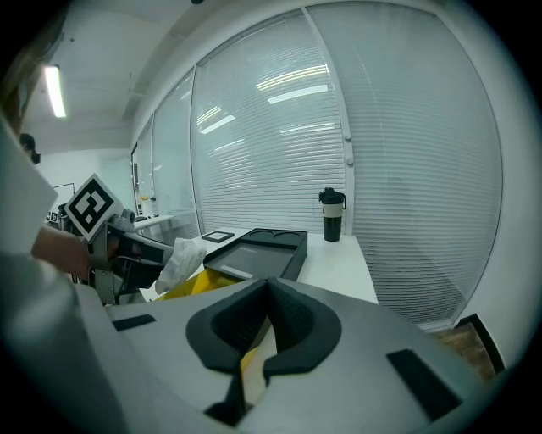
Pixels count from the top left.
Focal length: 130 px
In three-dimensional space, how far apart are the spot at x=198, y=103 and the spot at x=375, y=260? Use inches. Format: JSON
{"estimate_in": 61.7}
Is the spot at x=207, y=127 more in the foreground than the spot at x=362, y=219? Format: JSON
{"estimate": false}
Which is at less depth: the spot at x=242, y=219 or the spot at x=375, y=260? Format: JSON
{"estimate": "spot at x=375, y=260"}
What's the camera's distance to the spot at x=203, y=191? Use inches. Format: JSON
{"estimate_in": 34.8}
